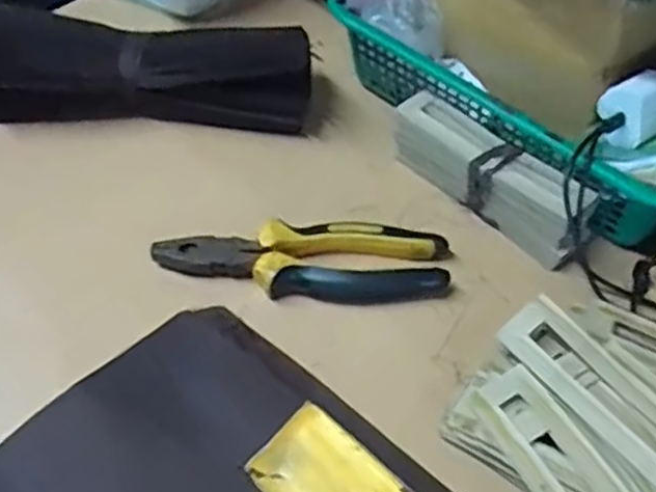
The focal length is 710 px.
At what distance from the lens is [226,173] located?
1.865 feet

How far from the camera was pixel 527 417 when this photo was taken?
1.302 ft

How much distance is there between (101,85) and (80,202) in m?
0.106

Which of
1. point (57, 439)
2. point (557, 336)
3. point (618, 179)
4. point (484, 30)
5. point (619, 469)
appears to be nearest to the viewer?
point (57, 439)

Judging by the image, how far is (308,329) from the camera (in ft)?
1.471

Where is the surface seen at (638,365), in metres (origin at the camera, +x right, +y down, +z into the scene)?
(0.189, 0.073, 0.422)

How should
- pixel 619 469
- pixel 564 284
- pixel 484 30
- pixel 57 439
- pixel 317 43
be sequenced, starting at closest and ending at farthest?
pixel 57 439 < pixel 619 469 < pixel 564 284 < pixel 484 30 < pixel 317 43

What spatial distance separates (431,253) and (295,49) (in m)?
0.197

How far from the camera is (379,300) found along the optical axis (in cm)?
48.1

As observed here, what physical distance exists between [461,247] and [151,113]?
11.11 inches

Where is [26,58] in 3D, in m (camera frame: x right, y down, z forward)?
(-0.236, -0.147, 0.565)

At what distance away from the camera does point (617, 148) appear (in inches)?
19.52

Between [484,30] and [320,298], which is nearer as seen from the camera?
[320,298]

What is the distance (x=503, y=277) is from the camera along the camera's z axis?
20.49 inches

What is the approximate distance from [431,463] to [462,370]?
0.075 meters

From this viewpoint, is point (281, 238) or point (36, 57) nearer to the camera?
point (281, 238)

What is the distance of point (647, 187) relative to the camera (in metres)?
0.461

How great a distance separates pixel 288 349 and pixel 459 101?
251mm

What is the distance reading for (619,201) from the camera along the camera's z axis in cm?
49.6

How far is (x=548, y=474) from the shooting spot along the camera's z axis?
0.378 metres

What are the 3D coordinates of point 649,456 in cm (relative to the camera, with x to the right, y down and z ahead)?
(17.6, 11.5, 38.0)

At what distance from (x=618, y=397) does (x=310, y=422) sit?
7.26 inches

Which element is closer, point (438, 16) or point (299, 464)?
point (299, 464)
